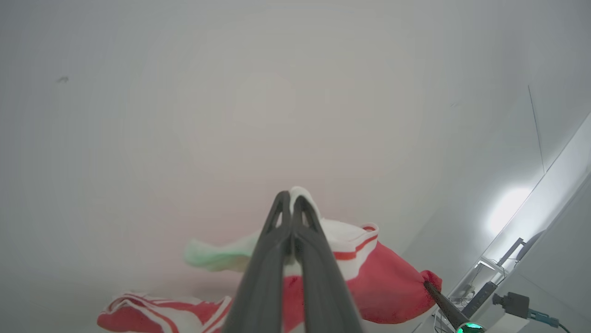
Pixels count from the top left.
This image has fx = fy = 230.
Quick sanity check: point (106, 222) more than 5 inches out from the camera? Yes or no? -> yes
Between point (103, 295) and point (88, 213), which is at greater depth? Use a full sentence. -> Of point (103, 295) and point (88, 213), the one with the larger depth is point (103, 295).
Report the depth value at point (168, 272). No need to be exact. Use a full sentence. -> The scene depth at point (168, 272) is 13 inches.
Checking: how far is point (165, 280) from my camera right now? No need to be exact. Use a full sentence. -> Point (165, 280) sits 13 inches from the camera.
